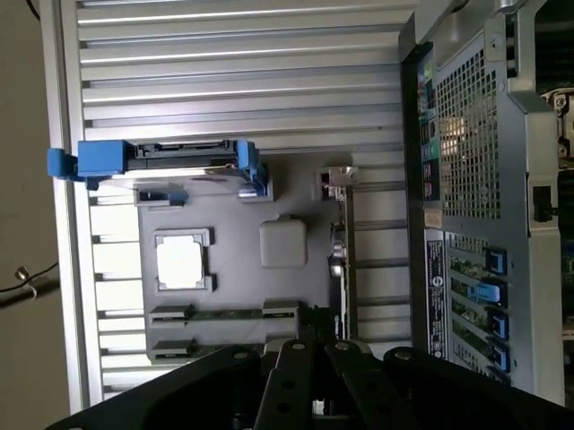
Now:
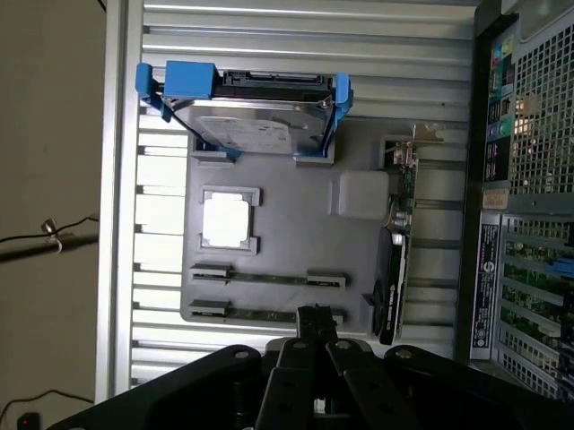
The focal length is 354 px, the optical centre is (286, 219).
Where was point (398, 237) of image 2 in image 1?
[337, 269]
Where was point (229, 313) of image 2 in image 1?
[192, 353]
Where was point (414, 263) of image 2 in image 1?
[367, 284]
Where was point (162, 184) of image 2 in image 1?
[117, 232]
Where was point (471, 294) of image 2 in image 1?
[423, 308]
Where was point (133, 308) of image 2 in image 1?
[101, 355]
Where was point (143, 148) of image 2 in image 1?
[95, 198]
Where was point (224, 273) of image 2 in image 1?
[183, 315]
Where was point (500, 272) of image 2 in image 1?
[448, 286]
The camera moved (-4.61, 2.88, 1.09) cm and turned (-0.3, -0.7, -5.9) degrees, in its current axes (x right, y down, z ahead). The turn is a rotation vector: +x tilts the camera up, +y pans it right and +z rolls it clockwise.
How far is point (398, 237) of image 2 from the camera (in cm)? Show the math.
Same point in image 1: (337, 269)
Lens distortion: small
Without the rotation = (337, 269) rotated by (0.3, 0.7, 5.9) degrees = (336, 272)
Shift in x = 336 - 398 = -62 px
Pixels from centre = 336 - 286 = 50 px
Depth = (focal length × move right - pixels from centre × move ahead) / shift = (354 × (-4.61) - 50 × 1.09) / (-62) = (-1631.94 - 54.5) / (-62) = -1686.44 / (-62) = 27.2 cm
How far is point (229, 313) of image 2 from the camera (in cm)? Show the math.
Same point in image 1: (192, 353)
Lens distortion: small
Without the rotation = (192, 353) rotated by (0.3, 0.7, 5.9) degrees = (184, 340)
Shift in x = 184 - 229 = -45 px
Pixels from centre = 184 - 286 = -102 px
Depth = (focal length × move right - pixels from centre × move ahead) / shift = (354 × (-4.61) - (-102) × 1.09) / (-45) = (-1631.94 - (-111.18)) / (-45) = -1520.76 / (-45) = 33.8 cm
